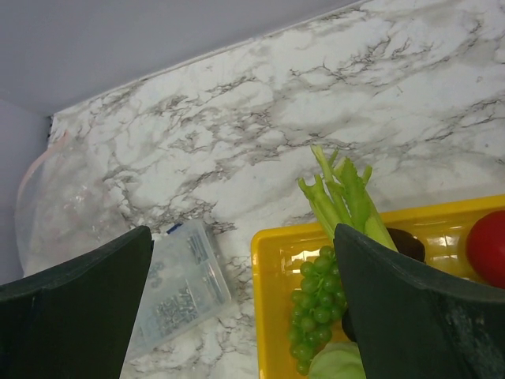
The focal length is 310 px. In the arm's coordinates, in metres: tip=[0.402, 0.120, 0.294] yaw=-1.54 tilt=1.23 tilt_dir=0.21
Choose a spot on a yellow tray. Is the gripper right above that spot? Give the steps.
Yellow tray: at (279, 249)
Spot straight below the gripper: (350, 267)
Gap right in the image ≈ -0.083 m
Gap up in the image ≈ 0.027 m
Image right, in the arm's axes = (cos(yaw), sin(yaw)) = (cos(-1.54), sin(-1.54)) = (0.031, -1.000)
Image up, in the arm's axes = (-sin(yaw), cos(yaw)) = (1.000, 0.031)
Move = gap right × image right + gap up × image up = -0.083 × (0.031, -1.000) + 0.027 × (1.000, 0.031) = (0.024, 0.084) m
New position = tip + move = (0.402, 0.120) + (0.024, 0.084) = (0.426, 0.204) m
Length of the move = √(0.024² + 0.084²) = 0.087 m
Lined up (within 0.02 m)? 0.087 ≥ 0.02, so no
